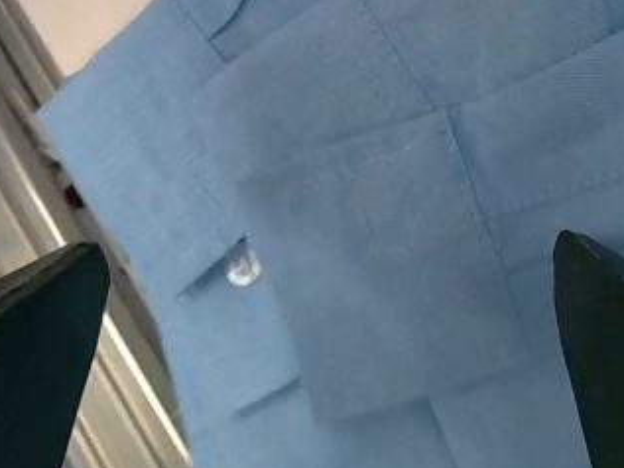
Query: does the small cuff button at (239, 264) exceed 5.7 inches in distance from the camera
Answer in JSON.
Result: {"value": true}
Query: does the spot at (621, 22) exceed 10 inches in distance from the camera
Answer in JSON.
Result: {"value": false}
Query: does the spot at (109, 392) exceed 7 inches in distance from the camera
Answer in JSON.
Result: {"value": true}
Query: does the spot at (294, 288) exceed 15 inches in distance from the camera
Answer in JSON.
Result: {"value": false}
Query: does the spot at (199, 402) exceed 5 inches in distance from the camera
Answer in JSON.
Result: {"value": true}
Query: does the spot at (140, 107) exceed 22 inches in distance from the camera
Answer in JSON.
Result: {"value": false}
